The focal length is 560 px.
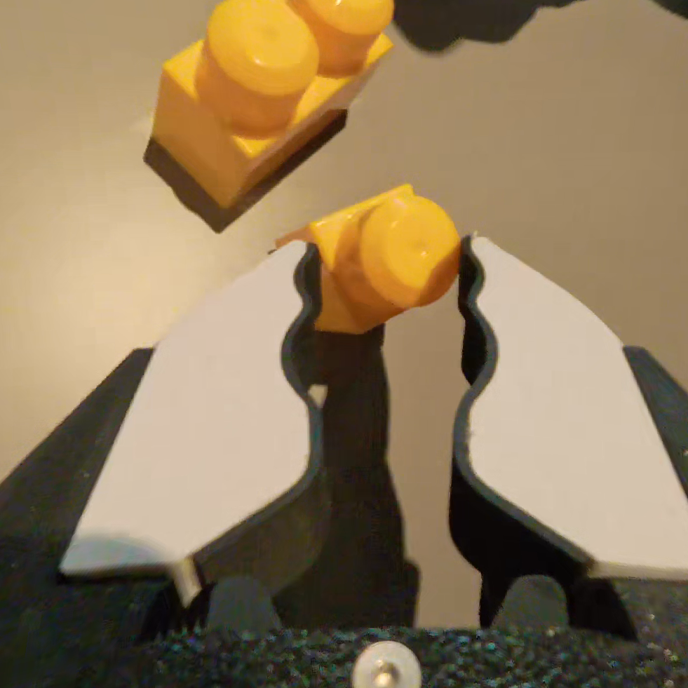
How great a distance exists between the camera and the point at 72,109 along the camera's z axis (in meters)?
0.166

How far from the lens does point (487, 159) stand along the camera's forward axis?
221mm

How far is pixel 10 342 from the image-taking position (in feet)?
0.503

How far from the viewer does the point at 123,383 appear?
3.57 inches

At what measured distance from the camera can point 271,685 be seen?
53 millimetres

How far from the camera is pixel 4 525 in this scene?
7.2 centimetres

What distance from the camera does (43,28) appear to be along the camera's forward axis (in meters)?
0.166

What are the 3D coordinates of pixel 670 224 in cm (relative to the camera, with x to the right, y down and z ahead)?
(16.0, -5.9, 25.7)

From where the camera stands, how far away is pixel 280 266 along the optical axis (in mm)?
116

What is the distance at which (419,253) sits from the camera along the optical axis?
0.127m

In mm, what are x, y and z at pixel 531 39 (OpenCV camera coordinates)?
(87, -141, 241)

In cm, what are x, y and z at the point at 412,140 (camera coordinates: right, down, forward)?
(2.8, -7.9, 20.9)
